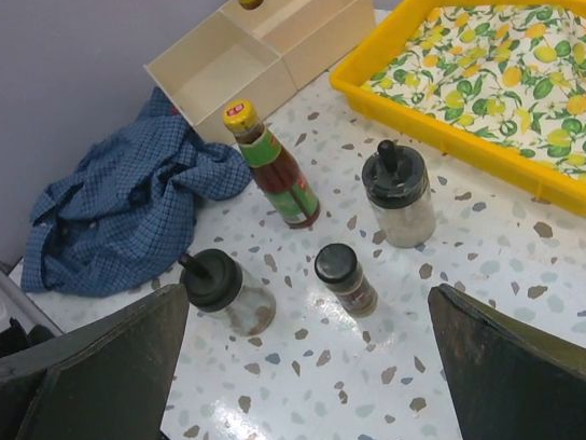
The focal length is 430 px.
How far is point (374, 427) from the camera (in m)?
0.412
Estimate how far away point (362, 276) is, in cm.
41.1
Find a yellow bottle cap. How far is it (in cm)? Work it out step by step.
Location: (240, 117)
Edges: (224, 123), (253, 109)
Span in the image = sqrt((253 - 224)^2 + (123 - 109)^2) = 32 px
True span ≈ 3.1 cm
Distance from the camera = focal length * true span / span in the image = 430 * 3.1 / 32 = 41.7 cm
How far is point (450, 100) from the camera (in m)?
0.530
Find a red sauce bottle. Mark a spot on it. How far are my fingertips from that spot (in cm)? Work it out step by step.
Where the fingertips would meet: at (306, 293), depth ≈ 14.9 cm
Red sauce bottle: at (276, 172), depth ≈ 45.8 cm
Ahead = object depth - fingertip depth = 45.8 - 14.9 = 30.9 cm
Right of the fingertips ≈ -3.5 cm
Down from the fingertips ≈ -9.4 cm
Distance = sqrt(ahead^2 + right^2 + down^2) = sqrt(30.9^2 + (-3.5)^2 + (-9.4)^2) = 32.5 cm
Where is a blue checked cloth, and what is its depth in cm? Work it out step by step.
Location: (113, 224)
Edges: (36, 291), (202, 141)
Span in the image = sqrt((202 - 36)^2 + (291 - 141)^2) = 224 px
True span ≈ 34.1 cm
Distance from the camera = focal length * true span / span in the image = 430 * 34.1 / 224 = 65.5 cm
